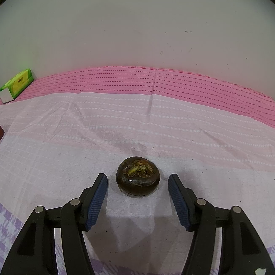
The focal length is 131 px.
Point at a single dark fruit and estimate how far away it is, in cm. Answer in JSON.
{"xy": [138, 176], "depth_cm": 10.4}
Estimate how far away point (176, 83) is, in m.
0.248
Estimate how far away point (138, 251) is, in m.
0.080
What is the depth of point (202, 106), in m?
0.201
